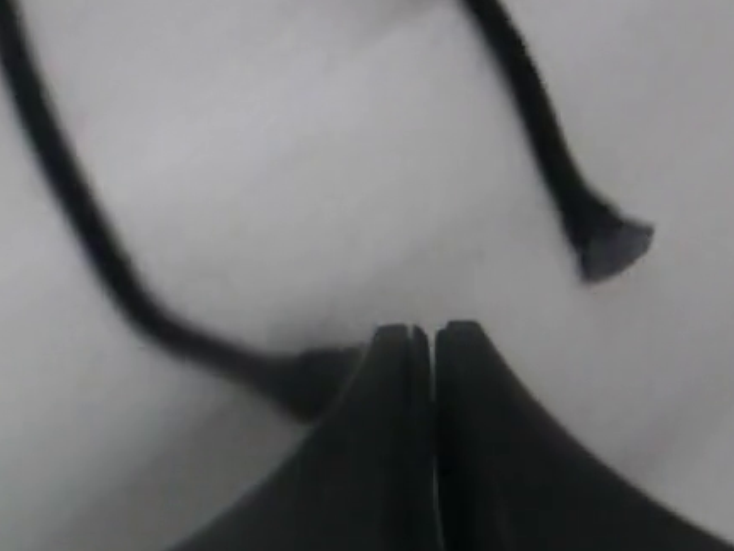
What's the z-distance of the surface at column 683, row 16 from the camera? 0.220m
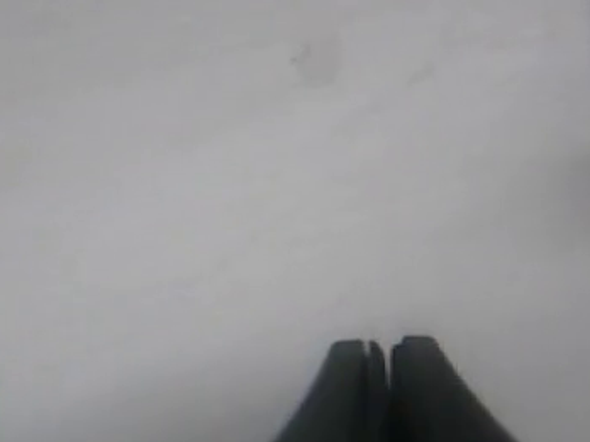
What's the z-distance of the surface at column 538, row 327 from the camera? 0.265m
